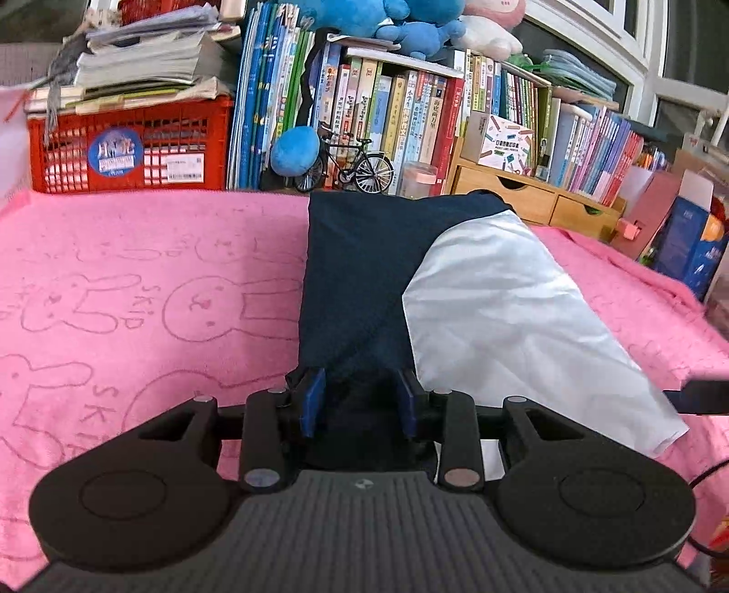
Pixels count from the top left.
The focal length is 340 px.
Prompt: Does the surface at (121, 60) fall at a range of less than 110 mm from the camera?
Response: no

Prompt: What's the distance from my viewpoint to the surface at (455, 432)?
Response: 76 mm

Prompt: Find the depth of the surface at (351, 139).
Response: 503 mm

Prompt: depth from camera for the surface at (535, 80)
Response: 516 mm

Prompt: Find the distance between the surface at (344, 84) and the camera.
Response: 448 mm

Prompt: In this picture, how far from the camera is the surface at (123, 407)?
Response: 132 mm

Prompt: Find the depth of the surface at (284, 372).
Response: 181 mm

